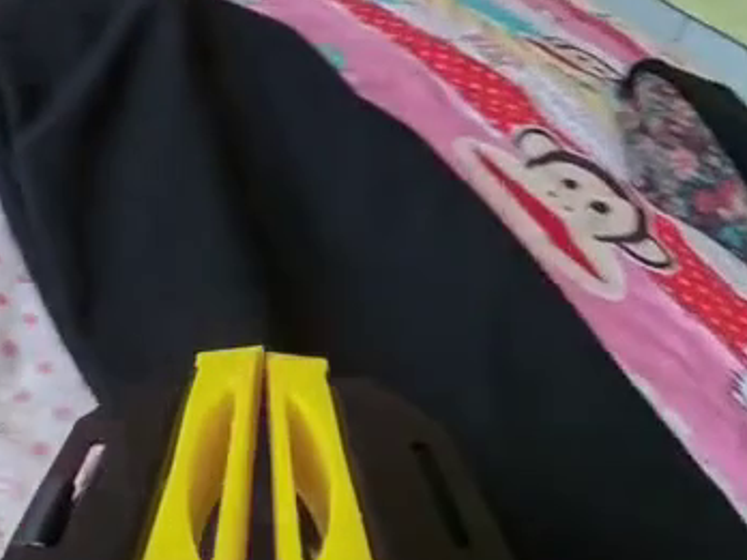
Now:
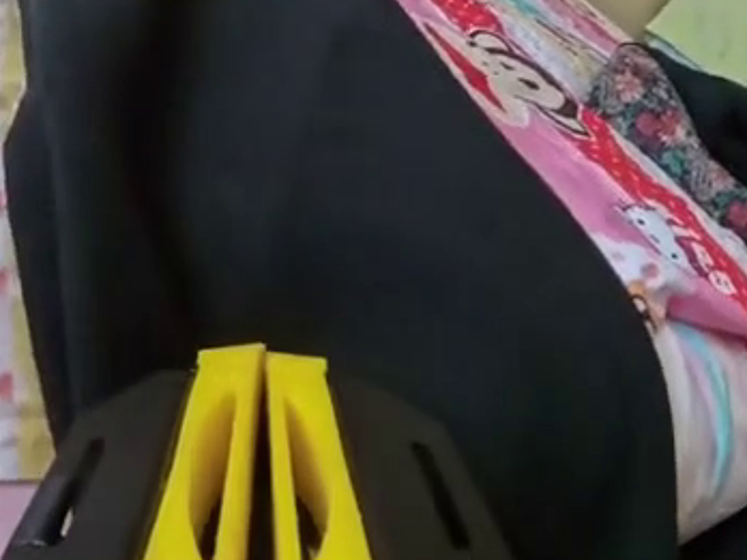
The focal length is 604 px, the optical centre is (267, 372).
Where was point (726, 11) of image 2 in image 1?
out of view
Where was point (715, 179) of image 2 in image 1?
out of view
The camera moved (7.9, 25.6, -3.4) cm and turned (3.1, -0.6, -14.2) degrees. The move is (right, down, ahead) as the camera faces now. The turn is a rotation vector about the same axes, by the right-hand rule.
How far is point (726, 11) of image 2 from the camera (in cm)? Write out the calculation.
In image 1: out of view, so can't triangulate
Depth ≈ 169.3 cm
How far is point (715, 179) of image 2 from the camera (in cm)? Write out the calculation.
In image 1: out of view, so can't triangulate
Depth ≈ 56.3 cm
